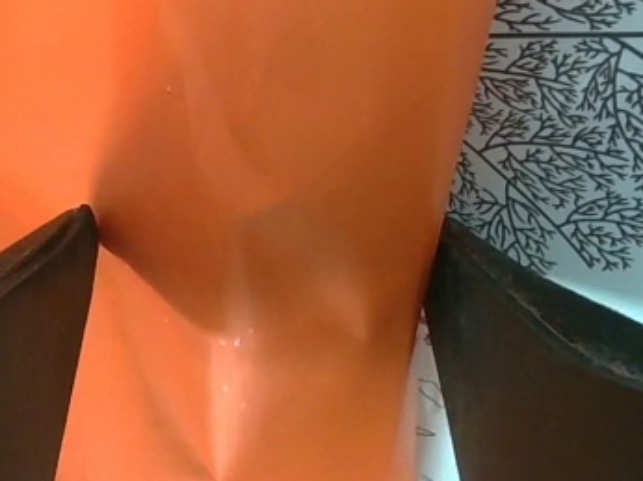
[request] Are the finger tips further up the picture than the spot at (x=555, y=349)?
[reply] yes
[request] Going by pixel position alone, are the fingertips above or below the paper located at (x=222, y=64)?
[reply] below
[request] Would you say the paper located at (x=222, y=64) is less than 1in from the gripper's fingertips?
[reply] no
